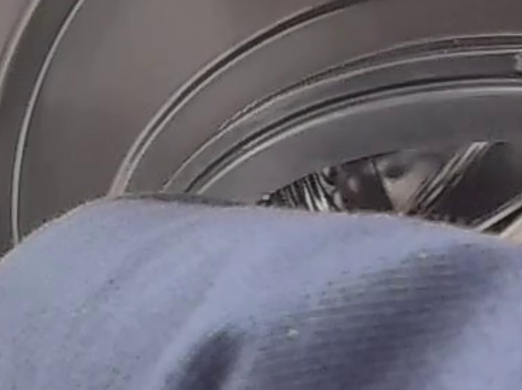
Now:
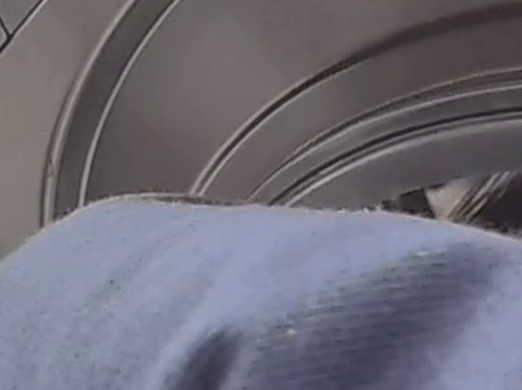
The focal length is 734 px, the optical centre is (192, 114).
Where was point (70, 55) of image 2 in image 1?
[0, 30]
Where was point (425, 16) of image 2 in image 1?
out of view
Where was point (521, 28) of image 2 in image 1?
out of view
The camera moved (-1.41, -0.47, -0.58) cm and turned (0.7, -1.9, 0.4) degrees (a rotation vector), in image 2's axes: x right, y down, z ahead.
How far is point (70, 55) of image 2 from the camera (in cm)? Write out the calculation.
Match in image 1: (0, 30)
Lens distortion: small
Without the rotation = (0, 30) rotated by (-0.7, 1.9, -0.4) degrees = (25, 41)
Shift in x = 25 - 70 = -45 px
Pixels from centre = 25 - 192 = -167 px
Depth = (focal length * move right - pixels from centre * move ahead) / shift = (734 * (-1.41) - (-167) * (-0.58)) / (-45) = (-1034.94 - 96.86) / (-45) = -1131.8 / (-45) = 25.2 cm
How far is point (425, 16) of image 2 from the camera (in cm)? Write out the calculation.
Match in image 1: out of view, so can't triangulate
Depth ≈ 17.7 cm
